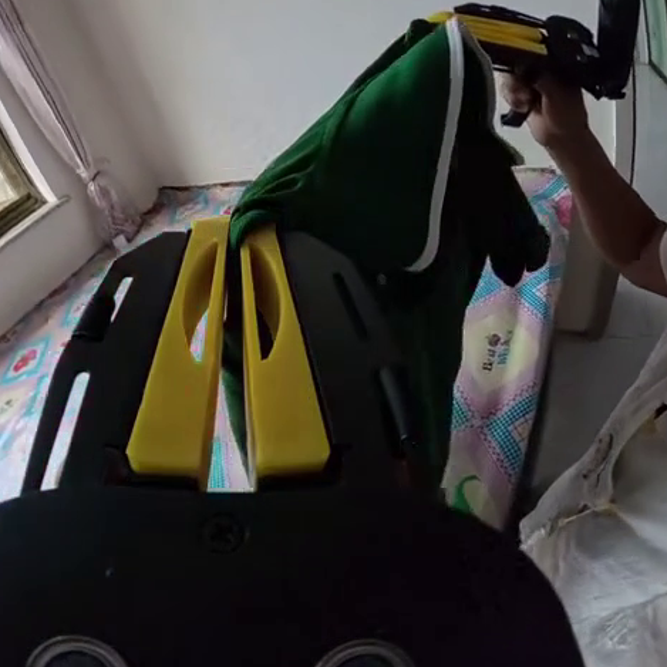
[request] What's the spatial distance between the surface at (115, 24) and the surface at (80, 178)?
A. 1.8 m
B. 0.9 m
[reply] B
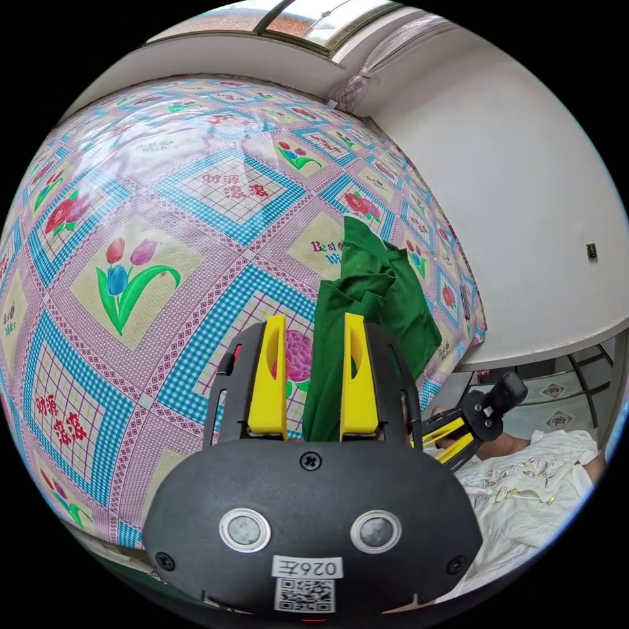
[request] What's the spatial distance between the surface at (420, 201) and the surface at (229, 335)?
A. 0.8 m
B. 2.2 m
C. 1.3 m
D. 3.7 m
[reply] C
